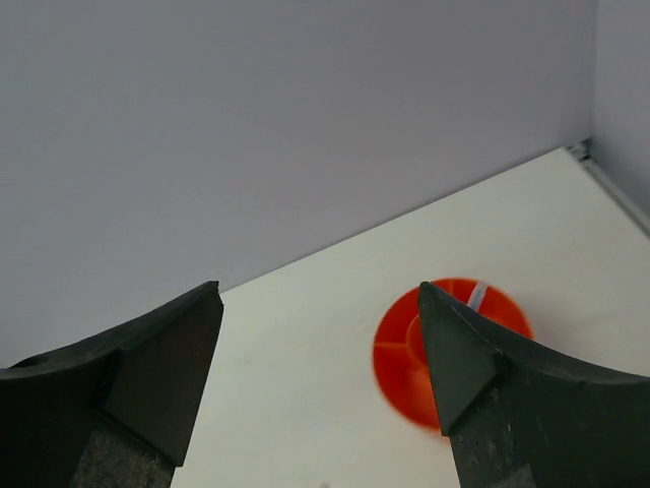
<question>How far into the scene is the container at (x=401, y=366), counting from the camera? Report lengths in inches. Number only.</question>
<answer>16.1</answer>
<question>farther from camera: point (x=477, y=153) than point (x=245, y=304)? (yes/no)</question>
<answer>no</answer>
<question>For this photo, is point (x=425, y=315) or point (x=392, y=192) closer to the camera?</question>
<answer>point (x=425, y=315)</answer>
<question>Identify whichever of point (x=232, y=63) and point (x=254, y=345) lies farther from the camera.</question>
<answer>point (x=254, y=345)</answer>
